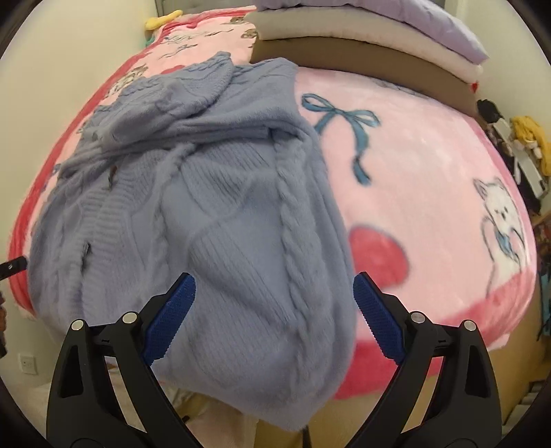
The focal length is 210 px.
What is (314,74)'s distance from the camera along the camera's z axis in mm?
352

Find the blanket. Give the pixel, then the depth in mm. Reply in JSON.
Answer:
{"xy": [430, 165], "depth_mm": 224}

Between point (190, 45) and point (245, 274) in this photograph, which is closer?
point (245, 274)

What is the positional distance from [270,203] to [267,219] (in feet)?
0.049

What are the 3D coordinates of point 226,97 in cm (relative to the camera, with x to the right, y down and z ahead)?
(-6.8, -17.1, 25.9)

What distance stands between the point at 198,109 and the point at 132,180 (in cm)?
12.4

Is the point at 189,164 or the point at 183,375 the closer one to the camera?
the point at 183,375

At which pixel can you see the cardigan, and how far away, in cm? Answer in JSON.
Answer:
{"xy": [220, 214], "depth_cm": 18.3}

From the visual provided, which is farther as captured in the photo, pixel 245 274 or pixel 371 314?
pixel 245 274

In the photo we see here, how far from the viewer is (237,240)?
0.169 metres

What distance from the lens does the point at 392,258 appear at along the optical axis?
6.87 inches

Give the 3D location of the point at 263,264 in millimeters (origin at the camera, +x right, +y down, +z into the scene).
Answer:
(-8, 36, 158)

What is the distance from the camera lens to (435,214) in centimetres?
19.1

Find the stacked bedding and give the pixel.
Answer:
[362,45]

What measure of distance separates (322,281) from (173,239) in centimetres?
13.2

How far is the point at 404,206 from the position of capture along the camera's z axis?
19.8 centimetres

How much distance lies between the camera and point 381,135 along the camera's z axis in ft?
0.828

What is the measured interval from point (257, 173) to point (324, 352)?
0.541ft

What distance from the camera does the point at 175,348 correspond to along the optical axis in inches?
5.34

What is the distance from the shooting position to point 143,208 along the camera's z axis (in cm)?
20.4
